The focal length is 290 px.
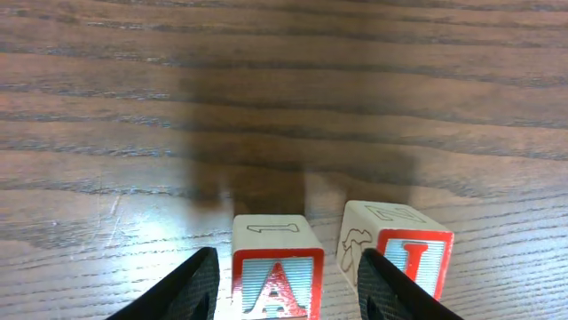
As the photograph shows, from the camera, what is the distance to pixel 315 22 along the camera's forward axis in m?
0.11

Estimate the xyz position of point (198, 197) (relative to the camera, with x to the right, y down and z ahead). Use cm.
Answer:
(-3.4, 1.5, 11.3)

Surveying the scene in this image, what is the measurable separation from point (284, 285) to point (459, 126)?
0.10 meters

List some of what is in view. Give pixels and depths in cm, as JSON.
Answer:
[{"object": "block", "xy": [277, 260], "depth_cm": 9.0}]

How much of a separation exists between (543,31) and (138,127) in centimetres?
17.4

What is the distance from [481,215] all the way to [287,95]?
0.11 meters

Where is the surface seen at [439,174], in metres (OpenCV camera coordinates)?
(0.069, 0.006, 0.129)

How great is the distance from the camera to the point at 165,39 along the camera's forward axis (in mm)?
101

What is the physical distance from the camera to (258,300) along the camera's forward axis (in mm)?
91

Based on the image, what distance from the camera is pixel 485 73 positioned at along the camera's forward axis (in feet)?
0.41

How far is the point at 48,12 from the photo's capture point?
0.09 metres

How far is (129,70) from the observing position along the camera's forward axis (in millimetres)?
101

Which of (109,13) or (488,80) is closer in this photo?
(109,13)

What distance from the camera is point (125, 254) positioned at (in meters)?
0.11

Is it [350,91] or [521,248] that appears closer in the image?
[350,91]

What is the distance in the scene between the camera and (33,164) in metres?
0.10

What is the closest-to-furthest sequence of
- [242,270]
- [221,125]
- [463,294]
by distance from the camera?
1. [242,270]
2. [221,125]
3. [463,294]

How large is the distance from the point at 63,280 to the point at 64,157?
0.157ft
